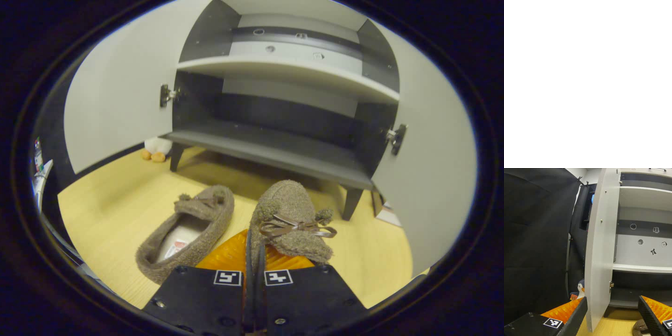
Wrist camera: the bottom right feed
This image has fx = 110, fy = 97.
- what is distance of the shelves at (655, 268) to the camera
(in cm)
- Roughly 39 cm from the viewpoint.
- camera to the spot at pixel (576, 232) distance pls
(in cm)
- 115 cm.
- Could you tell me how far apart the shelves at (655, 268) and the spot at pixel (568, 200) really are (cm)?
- 114 cm or so.
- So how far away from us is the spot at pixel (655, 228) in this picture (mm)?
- The depth is 624 mm.
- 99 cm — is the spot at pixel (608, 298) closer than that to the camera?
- yes
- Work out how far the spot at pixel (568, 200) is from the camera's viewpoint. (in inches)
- It's roughly 42 in from the lens.
